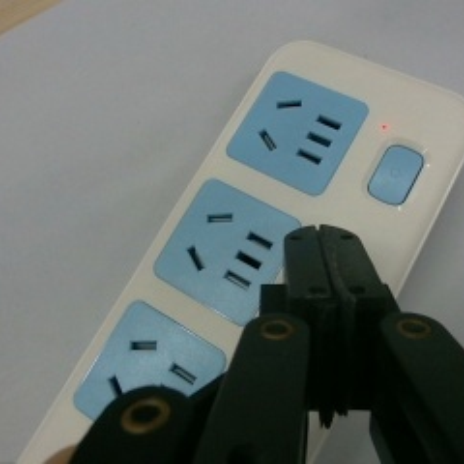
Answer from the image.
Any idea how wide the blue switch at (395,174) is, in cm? About 1.2 cm.
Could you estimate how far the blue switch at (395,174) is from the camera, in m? About 0.120 m.
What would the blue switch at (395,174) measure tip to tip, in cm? About 1.8 cm.
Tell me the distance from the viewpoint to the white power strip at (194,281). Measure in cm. About 12.0 cm.
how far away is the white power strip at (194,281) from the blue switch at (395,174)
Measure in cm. About 6.5 cm.
